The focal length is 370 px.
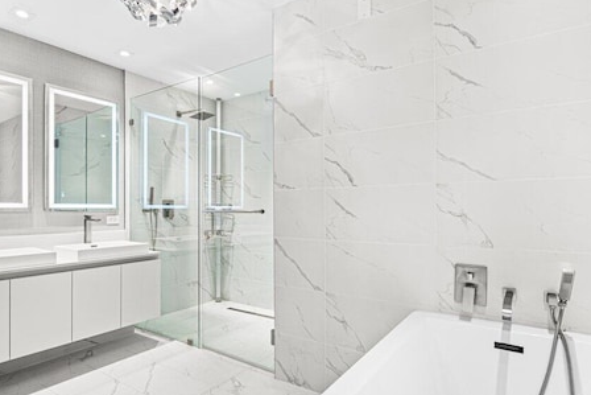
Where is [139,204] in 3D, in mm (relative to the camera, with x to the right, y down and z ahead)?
(-1488, 71, 3489)

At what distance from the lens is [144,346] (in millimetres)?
3037

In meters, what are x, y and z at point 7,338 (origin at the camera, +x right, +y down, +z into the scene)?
(-1.77, 0.87, 2.18)

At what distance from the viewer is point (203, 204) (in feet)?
10.1

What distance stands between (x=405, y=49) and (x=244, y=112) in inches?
53.7

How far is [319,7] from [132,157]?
2.21 metres

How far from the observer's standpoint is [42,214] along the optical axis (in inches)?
114

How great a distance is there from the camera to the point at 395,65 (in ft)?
6.68

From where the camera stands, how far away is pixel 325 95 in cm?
227

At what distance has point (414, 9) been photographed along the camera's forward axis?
1994mm

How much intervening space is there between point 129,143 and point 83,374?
203 cm

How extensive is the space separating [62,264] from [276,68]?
199 centimetres

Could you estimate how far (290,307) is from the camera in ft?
7.72

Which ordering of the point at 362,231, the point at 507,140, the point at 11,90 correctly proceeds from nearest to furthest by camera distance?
the point at 507,140
the point at 362,231
the point at 11,90

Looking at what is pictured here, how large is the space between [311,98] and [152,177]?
6.06 ft

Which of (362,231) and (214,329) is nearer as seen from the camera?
(362,231)

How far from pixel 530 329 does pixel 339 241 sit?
1.00 metres

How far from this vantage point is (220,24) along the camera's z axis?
106 inches

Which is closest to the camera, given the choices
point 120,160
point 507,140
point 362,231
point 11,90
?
point 507,140

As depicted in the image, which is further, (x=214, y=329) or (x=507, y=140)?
(x=214, y=329)

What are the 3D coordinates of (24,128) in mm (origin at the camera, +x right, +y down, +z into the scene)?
(-2070, -516, 2809)

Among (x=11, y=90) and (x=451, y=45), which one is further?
(x=11, y=90)

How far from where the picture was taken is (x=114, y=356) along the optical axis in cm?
285
